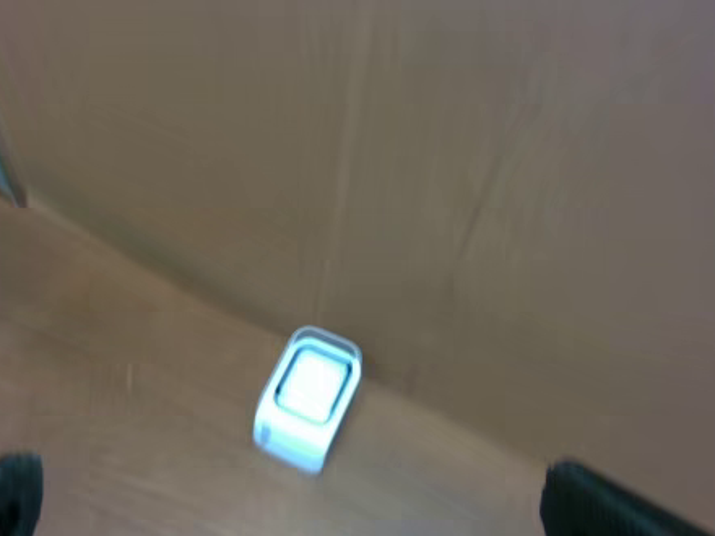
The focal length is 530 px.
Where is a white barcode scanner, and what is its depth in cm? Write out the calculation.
Pixel: (314, 382)
Endpoints: (280, 458), (334, 335)
Size in the image = sqrt((334 - 280)^2 + (458 - 335)^2) = 134 px
True size ≈ 15.6 cm
Depth = focal length * true size / size in the image = 530 * 15.6 / 134 = 61.7 cm
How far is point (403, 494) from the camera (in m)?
0.592
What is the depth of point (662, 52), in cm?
34.0
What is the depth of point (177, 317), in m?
0.765
